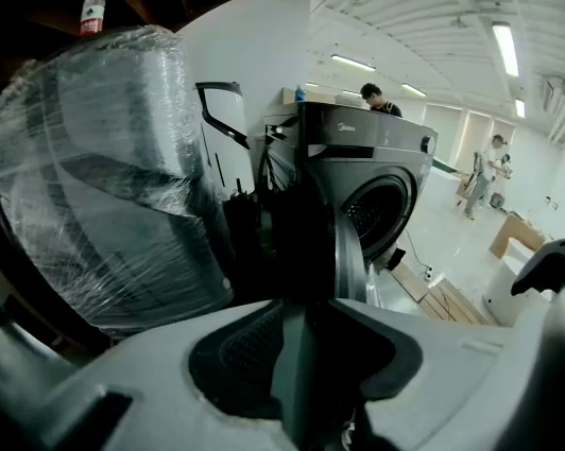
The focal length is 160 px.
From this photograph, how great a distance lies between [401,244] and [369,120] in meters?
1.74

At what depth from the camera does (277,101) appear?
1373mm

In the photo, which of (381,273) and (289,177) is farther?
(381,273)

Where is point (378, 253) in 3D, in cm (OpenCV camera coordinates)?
(47.6, 14.2, 70.9)

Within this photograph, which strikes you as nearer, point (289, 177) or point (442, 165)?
point (289, 177)

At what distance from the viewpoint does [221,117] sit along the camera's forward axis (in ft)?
3.00

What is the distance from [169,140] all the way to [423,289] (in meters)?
1.42

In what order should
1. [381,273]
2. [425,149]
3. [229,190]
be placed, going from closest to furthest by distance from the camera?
1. [425,149]
2. [381,273]
3. [229,190]

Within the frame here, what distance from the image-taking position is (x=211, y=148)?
3.185ft

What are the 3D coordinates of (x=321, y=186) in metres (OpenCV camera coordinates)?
(0.100, -0.103, 0.402)

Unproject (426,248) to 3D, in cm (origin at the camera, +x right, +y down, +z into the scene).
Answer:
(167.8, 29.1, 144.4)

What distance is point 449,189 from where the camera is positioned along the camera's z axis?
204.2 centimetres

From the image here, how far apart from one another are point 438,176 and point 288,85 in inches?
123.29

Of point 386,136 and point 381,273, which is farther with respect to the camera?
point 381,273

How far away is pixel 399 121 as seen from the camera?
33.4 centimetres

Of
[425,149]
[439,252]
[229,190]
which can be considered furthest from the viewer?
[439,252]

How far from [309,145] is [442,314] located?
1318 millimetres

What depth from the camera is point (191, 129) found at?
381 mm

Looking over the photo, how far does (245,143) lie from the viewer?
1120mm

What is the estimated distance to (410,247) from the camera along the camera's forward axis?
148.0 centimetres

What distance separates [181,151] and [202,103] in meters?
0.77

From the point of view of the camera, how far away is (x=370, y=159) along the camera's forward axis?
384mm

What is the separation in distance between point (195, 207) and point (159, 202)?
94 millimetres
